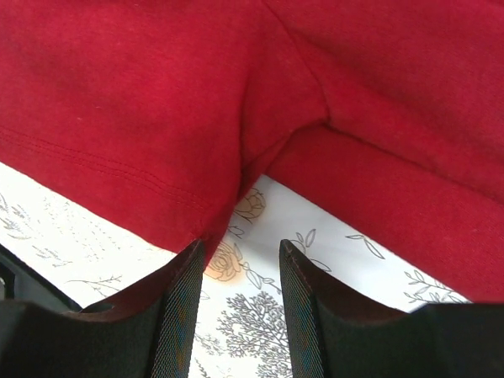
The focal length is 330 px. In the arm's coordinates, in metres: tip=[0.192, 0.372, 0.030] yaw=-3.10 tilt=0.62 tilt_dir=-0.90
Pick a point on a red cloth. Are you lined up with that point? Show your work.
Red cloth: pixel (148, 111)
Where the gripper would land if lowered straight down: (252, 234)
Offset right in the picture ≈ -0.044 m
Offset up in the picture ≈ 0.058 m
Picture right, in the arm's axes = (cos(yaw), sin(yaw)) = (cos(-3.10), sin(-3.10)) = (-0.999, -0.042)
Picture up, in the arm's axes = (-sin(yaw), cos(yaw)) = (0.042, -0.999)
Move = offset right × picture right + offset up × picture up = -0.044 × (-0.999, -0.042) + 0.058 × (0.042, -0.999) = (0.046, -0.056) m
Target = tip + move = (0.192, 0.372) + (0.046, -0.056) = (0.238, 0.316) m
Length of the move = √(0.046² + (-0.056)²) = 0.072 m
Lined up (within 0.02 m)? 0.072 ≥ 0.02, so no
